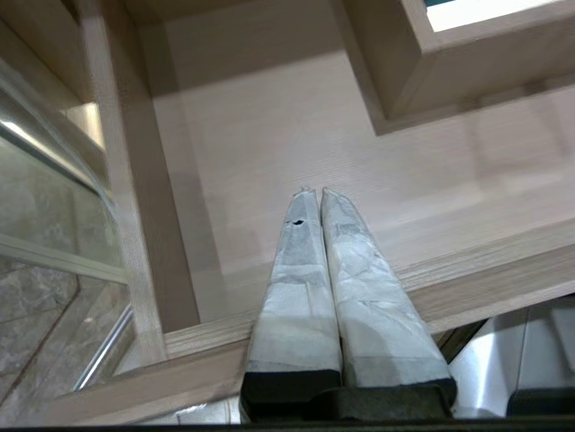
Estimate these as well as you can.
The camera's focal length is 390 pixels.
Please tell me the depth of the surface at (32, 228) as seen from the camera.
Options: 37.1 cm | 173.1 cm | 80.2 cm
Answer:
37.1 cm
Tell me how far into the scene the surface at (432, 233) sits, measured from the camera.
Options: 63.8 cm | 161.2 cm | 101.5 cm | 40.2 cm
Answer:
40.2 cm
Depth reading at the surface at (473, 175)?
Options: 19.2 cm | 41.9 cm | 8.8 cm
Answer:
41.9 cm
